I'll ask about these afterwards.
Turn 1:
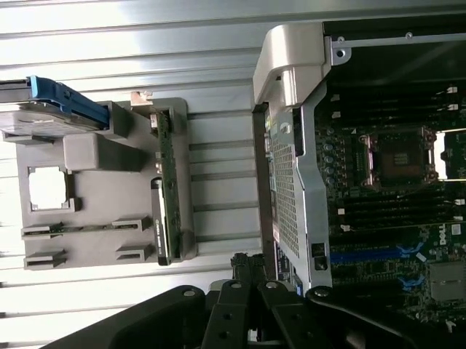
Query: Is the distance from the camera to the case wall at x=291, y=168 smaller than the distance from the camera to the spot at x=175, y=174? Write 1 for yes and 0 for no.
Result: 1
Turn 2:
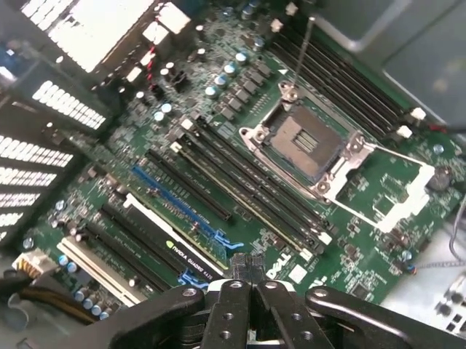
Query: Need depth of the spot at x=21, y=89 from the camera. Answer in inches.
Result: 5.8 in
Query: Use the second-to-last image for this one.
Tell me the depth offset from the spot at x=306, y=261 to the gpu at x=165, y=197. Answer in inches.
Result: 3.1 in
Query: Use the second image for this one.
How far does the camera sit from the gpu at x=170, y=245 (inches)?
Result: 7.1 in
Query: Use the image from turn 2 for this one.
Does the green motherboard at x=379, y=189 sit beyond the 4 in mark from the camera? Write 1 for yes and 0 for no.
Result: 1
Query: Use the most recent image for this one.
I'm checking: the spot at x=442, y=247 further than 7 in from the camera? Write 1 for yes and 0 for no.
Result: 1
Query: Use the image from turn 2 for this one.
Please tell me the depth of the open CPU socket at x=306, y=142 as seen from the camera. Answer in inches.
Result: 10.0 in
